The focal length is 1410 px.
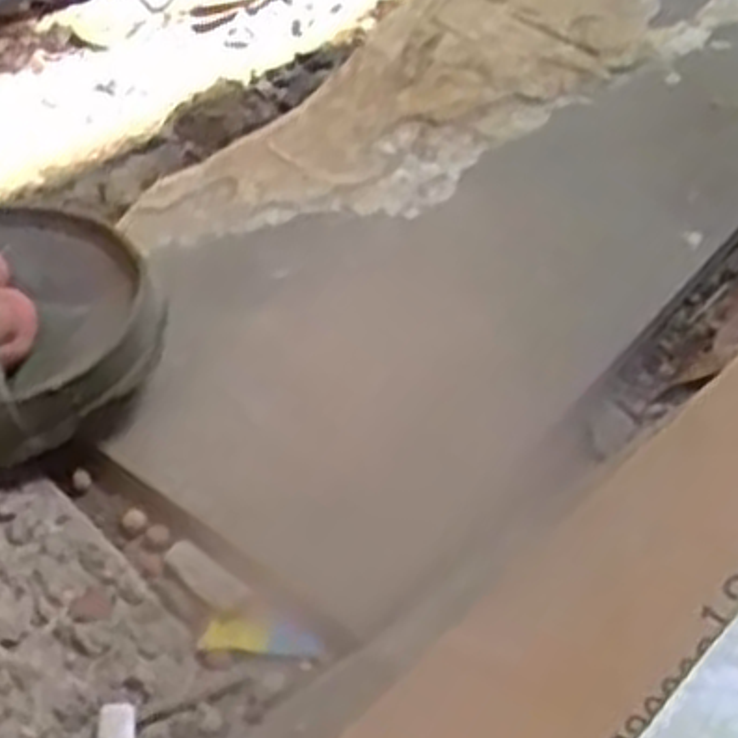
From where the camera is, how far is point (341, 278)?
0.491 m

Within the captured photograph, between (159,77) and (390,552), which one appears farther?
(159,77)

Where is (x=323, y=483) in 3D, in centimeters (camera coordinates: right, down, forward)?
(-1.5, 3.7, 44.8)

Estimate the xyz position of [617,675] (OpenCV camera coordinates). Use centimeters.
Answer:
(6.4, 7.8, 35.9)

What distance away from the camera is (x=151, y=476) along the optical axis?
0.442 m

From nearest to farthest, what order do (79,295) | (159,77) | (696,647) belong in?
(696,647) < (79,295) < (159,77)

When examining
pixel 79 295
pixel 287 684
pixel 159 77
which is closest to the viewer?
pixel 287 684

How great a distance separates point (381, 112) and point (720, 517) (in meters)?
0.223

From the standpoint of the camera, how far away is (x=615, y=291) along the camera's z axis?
48.1 centimetres

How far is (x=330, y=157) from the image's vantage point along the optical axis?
20.64 inches

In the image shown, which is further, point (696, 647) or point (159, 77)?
point (159, 77)

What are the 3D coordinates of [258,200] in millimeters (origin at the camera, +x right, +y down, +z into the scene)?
(-40, -61, 514)

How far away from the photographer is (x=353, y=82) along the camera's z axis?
1.795 feet

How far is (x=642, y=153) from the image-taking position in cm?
51.5

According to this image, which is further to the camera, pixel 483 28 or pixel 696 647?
pixel 483 28

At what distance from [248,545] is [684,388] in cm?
15.0

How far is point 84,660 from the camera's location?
404mm

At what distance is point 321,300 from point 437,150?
0.253 ft

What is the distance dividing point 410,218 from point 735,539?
0.180 m

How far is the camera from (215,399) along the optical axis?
46.4 centimetres

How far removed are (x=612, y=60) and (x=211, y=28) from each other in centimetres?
18.4

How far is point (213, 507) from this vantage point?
1.438 feet

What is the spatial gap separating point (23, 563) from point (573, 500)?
0.168 metres
